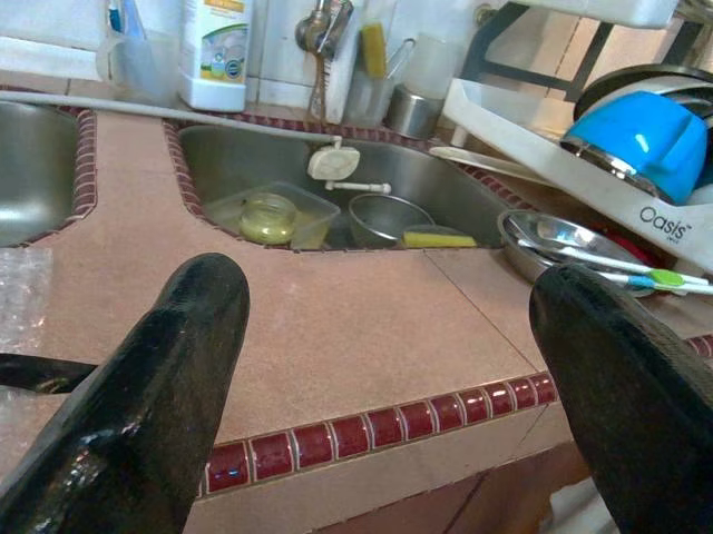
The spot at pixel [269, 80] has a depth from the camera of 66 cm.
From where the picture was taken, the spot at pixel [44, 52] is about 54 cm away.
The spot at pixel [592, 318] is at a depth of 8 cm.
